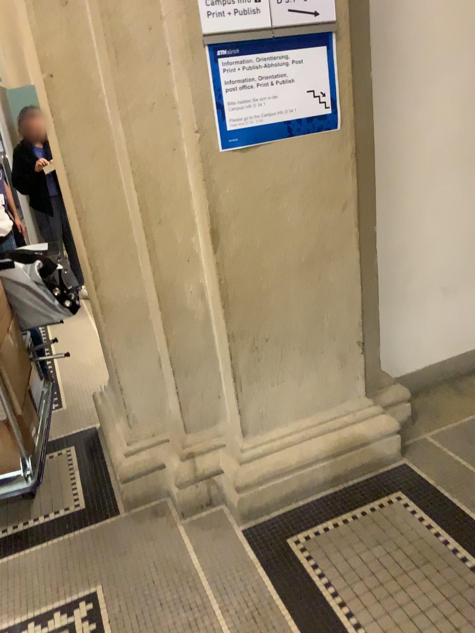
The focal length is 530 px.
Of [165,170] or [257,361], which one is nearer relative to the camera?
[165,170]

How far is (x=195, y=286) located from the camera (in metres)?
1.84

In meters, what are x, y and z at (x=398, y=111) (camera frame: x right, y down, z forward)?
(0.64, -0.82, 2.11)

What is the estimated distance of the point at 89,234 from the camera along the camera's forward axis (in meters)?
1.81

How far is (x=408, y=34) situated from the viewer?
2029mm

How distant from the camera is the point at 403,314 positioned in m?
2.44

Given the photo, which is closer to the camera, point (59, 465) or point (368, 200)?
point (368, 200)

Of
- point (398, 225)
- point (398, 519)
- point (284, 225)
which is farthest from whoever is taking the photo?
point (398, 225)

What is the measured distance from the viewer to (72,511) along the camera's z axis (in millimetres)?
2125

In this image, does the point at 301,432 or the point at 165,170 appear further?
the point at 301,432

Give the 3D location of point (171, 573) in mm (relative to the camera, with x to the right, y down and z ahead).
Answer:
(-228, 871, 1771)

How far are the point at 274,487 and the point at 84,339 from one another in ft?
4.97

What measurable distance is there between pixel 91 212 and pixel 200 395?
0.76 meters

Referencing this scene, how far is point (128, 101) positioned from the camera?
5.18 ft

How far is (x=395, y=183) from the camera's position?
87.0 inches

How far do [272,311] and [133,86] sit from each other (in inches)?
32.9

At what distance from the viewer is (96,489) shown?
222cm

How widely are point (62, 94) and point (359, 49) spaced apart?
1014 millimetres

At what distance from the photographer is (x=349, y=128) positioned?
1.75 metres

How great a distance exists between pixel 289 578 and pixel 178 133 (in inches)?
57.4

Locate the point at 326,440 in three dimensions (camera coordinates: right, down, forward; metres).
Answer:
(0.34, 0.48, 2.01)

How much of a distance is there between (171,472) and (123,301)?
67 centimetres

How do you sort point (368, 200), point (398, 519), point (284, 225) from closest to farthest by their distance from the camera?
point (284, 225), point (398, 519), point (368, 200)
